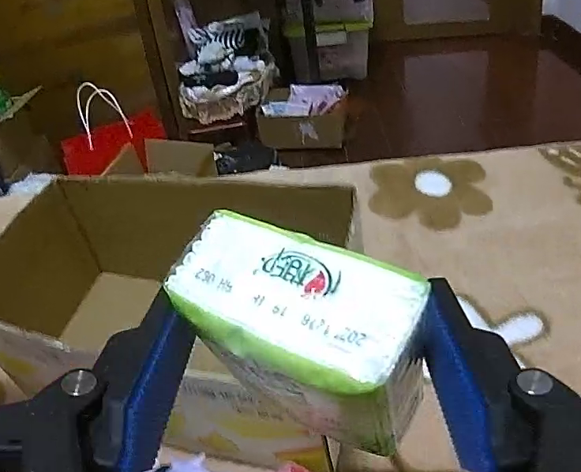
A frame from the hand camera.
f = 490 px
Check whether the distance from the camera to the open cardboard box seen at [57, 264] is below 800 millimetres.
1: Yes 2: No
-> 1
Of the point at [236, 271] and the point at [571, 286], which one is farther from the camera?
1: the point at [571, 286] 2: the point at [236, 271]
-> 1
Which of the point at [342, 214] and the green-and-white tissue pack seen at [309, 327] is the camera farther from?
1: the green-and-white tissue pack seen at [309, 327] 2: the point at [342, 214]
-> 2
Which is farther from the spot the photo was taken from, the point at [295, 174] or the point at [444, 339]?
1: the point at [295, 174] 2: the point at [444, 339]
-> 1
How far is the point at [2, 252] from where the picture was taken?
1: 97 millimetres 2: 173 millimetres 3: 306 millimetres
-> 3
